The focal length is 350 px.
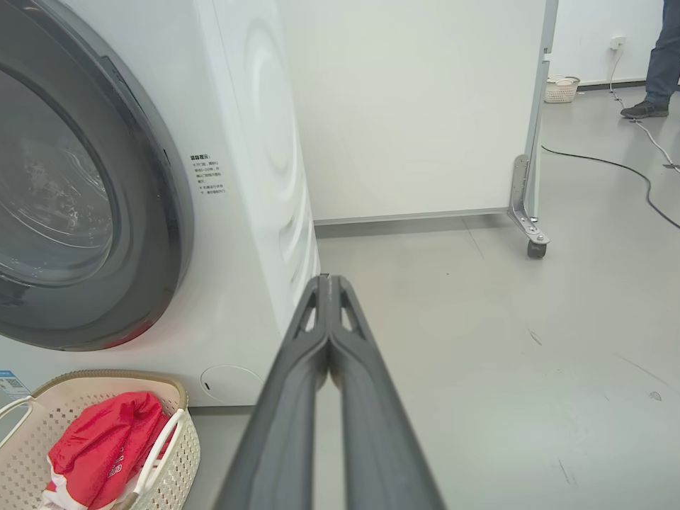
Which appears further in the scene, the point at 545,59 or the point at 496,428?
the point at 545,59

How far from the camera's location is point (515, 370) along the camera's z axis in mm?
563

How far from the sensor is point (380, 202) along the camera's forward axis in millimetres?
928

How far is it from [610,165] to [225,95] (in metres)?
1.355

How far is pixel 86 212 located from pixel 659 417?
787mm

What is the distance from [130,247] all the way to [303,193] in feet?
1.236

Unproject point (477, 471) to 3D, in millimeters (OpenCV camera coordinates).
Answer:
(176, 277, 431)

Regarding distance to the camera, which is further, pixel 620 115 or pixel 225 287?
pixel 620 115

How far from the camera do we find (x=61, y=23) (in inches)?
10.03

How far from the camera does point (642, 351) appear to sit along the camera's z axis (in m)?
0.560

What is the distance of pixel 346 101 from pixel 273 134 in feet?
1.250

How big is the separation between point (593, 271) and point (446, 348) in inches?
15.35

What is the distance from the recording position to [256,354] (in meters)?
0.471

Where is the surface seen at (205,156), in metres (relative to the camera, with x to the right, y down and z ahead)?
(-0.134, -0.098, 0.340)

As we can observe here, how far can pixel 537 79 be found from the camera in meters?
0.783

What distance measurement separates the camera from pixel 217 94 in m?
0.317

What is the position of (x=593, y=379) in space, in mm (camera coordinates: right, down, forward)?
(382, 188, 528)

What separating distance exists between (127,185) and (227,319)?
0.644ft

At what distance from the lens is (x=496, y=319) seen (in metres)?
0.669

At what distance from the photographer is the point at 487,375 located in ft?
1.834

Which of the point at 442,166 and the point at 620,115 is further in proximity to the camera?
the point at 620,115

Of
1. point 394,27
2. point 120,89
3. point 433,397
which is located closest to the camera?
point 120,89

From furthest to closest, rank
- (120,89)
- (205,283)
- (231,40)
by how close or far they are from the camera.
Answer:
(205,283)
(231,40)
(120,89)
